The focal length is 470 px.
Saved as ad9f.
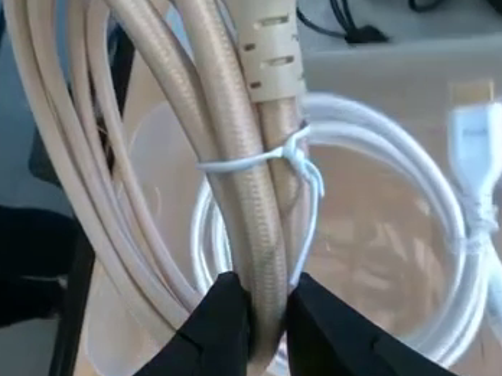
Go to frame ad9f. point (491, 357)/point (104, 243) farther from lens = point (491, 357)
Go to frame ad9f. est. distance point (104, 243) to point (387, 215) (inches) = 7
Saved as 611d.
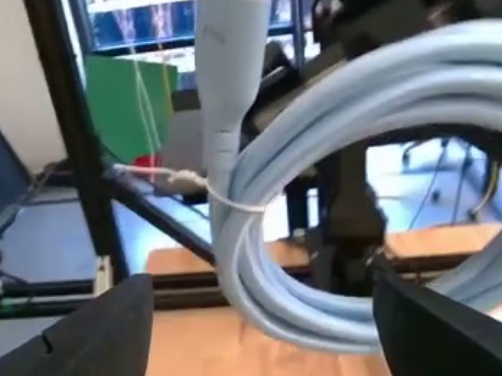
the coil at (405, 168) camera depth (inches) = 127
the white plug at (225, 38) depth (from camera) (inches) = 4
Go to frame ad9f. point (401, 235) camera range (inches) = 10
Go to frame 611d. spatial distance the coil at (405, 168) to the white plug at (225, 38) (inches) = 129
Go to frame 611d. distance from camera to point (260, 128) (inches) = 8
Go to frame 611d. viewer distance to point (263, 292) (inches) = 6
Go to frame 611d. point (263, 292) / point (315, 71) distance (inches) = 4
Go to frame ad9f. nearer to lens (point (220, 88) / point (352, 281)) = point (220, 88)
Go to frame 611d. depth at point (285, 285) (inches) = 7
